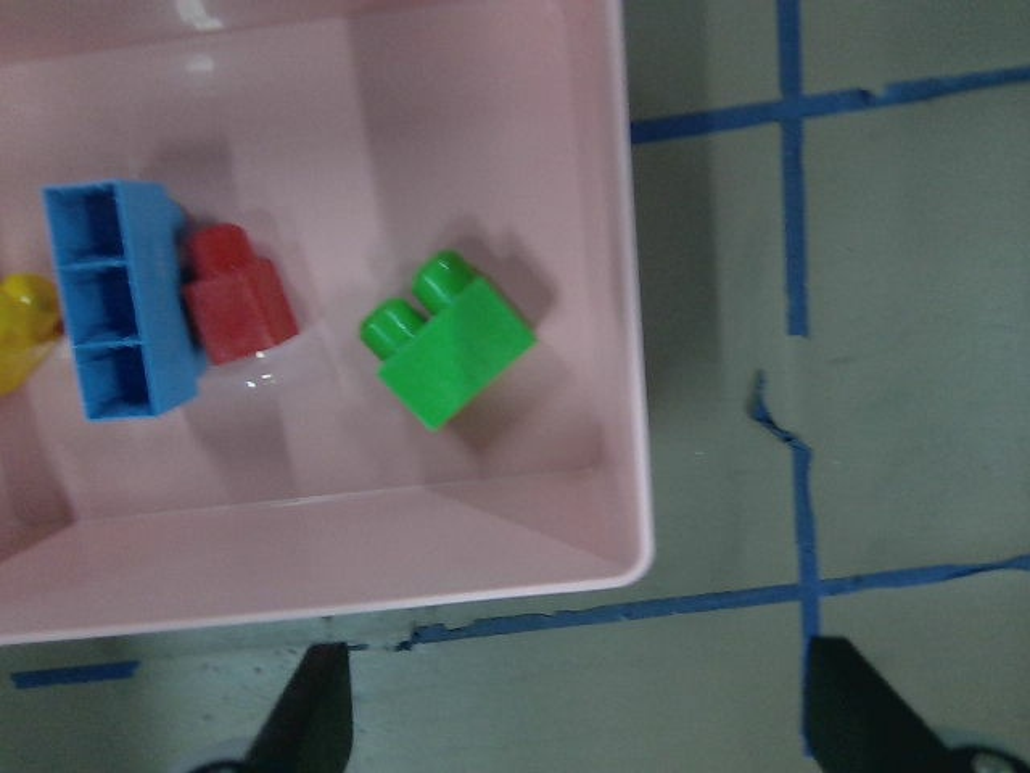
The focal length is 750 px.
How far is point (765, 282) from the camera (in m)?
0.351
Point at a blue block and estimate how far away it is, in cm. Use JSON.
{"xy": [116, 229], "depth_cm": 31.5}
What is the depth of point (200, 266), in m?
0.327
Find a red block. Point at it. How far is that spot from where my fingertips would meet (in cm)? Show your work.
Where the fingertips would meet: pixel (573, 656), depth ~ 16.0 cm
Red block: pixel (237, 305), depth ~ 32.2 cm
Forward = object depth - fingertip depth = 32.2 - 16.0 = 16.2 cm
Right of the fingertips ~ -13.2 cm
Down from the fingertips ~ -9.3 cm
Total distance = sqrt(forward**2 + right**2 + down**2) = sqrt(16.2**2 + (-13.2)**2 + (-9.3)**2) = 22.9 cm
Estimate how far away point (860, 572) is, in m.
0.385
